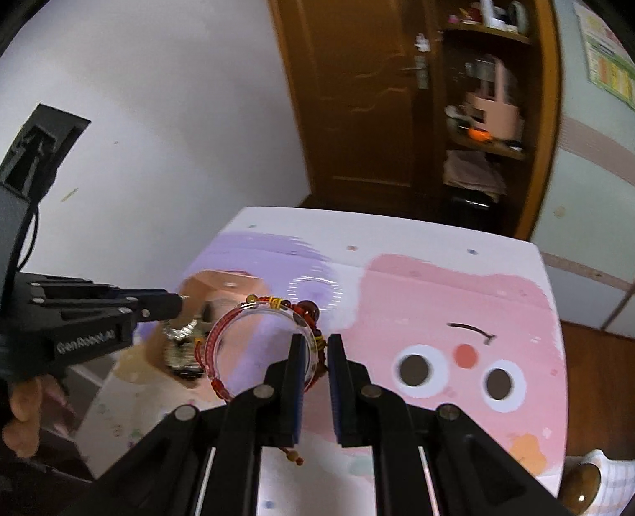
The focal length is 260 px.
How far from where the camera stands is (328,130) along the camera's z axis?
1.48 meters

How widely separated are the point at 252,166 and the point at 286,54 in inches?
30.66

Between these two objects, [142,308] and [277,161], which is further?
[277,161]

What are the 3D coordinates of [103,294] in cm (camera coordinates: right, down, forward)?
(-14.4, 2.2, 12.7)

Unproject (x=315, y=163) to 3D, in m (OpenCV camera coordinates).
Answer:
(-0.012, -0.658, 1.700)

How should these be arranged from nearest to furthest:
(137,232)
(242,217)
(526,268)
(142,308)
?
(142,308) < (526,268) < (242,217) < (137,232)

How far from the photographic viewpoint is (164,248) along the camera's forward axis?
2.921 feet

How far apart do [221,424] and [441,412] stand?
0.07 metres

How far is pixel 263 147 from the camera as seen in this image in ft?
4.28

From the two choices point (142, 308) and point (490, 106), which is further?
point (490, 106)

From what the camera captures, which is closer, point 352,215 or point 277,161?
point 352,215

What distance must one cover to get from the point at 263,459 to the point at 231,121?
126.6 cm

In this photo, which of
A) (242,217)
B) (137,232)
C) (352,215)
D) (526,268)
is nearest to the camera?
(526,268)

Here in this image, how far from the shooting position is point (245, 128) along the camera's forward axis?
3.756 ft

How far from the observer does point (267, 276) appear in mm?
416

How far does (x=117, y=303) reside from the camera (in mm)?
112

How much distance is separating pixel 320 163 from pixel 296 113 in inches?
15.35

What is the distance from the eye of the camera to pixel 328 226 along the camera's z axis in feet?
1.62

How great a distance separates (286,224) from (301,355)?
1.437ft

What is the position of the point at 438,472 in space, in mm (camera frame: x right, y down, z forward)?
(34, 58, 46)

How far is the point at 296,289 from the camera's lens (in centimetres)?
38.3

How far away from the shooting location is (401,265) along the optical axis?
0.39 metres

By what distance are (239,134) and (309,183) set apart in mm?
772
